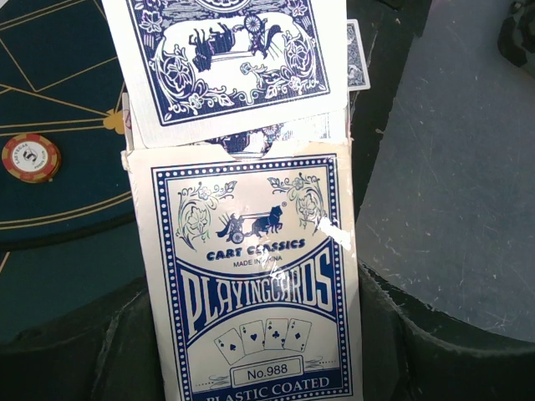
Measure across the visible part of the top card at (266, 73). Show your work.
Physical size ≈ 6.4 cm
Endpoints: (124, 73), (345, 73)
Apparent size = 345 - 124 = 221 px
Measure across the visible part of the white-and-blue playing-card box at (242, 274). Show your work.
Physical size ≈ 6.2 cm
Endpoints: (148, 280), (356, 268)
Apparent size = √((356 - 148)² + (280 - 268)²) = 208 px
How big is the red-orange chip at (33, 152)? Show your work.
Physical size ≈ 4.0 cm
Endpoints: (19, 178), (43, 137)
Apparent size = √((43 - 19)² + (178 - 137)²) = 48 px
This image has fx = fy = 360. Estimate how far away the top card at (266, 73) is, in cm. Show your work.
Depth = focal length · physical size / apparent size = 360 · 6.4 / 221 = 10.4 cm
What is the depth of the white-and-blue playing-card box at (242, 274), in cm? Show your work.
Depth = focal length · physical size / apparent size = 360 · 6.2 / 208 = 10.7 cm
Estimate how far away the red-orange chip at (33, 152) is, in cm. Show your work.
Depth = focal length · physical size / apparent size = 360 · 4.0 / 48 = 30.0 cm
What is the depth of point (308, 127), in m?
0.109
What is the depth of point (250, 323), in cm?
9.5
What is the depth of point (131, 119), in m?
0.094
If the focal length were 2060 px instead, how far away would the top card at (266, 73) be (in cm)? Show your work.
Depth = focal length · physical size / apparent size = 2060 · 6.4 / 221 = 59.7 cm
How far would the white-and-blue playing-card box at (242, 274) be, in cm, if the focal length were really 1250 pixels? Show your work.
Depth = focal length · physical size / apparent size = 1250 · 6.2 / 208 = 37.3 cm
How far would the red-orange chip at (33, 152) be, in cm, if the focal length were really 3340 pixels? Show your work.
Depth = focal length · physical size / apparent size = 3340 · 4.0 / 48 = 278.3 cm
